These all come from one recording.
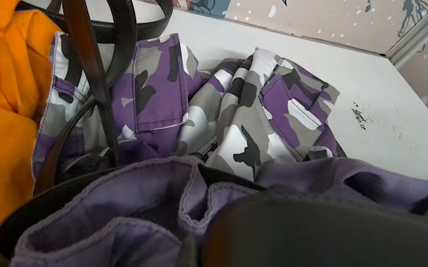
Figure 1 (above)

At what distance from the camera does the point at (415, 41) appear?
about 0.789 m
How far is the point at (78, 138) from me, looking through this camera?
about 0.258 m
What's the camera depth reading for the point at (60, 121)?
about 0.244 m
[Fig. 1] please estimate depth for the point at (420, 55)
about 0.794 m
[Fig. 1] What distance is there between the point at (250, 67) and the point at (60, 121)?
about 0.233 m
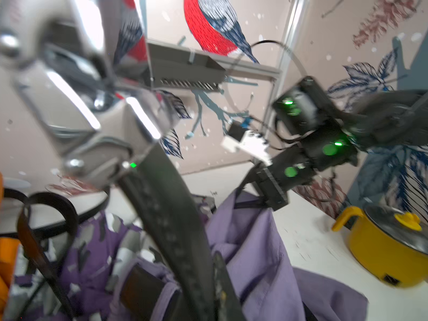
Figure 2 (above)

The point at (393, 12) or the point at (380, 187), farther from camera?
the point at (380, 187)
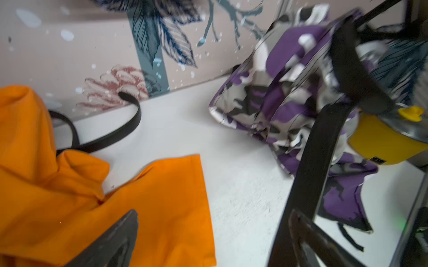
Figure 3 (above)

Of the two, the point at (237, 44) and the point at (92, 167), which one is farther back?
the point at (237, 44)
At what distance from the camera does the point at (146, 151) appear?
about 0.417 m
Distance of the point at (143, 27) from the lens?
about 0.462 m
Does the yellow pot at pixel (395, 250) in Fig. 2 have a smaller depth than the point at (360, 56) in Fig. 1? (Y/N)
Y
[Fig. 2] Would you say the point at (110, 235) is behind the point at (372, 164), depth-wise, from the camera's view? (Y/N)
N
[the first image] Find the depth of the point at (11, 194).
about 0.196 m
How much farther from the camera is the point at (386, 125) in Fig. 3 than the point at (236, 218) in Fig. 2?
0.078 m
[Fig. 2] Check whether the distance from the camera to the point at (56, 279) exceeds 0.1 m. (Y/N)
Y
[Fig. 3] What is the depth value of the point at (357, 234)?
about 0.336 m
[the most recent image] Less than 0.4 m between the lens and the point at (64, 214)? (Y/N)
Y
